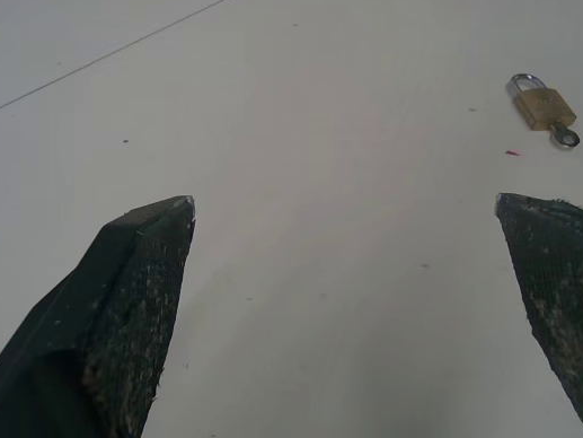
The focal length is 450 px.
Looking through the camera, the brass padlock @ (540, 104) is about 23.4 cm away.
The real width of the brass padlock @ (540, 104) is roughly 2.3 cm.
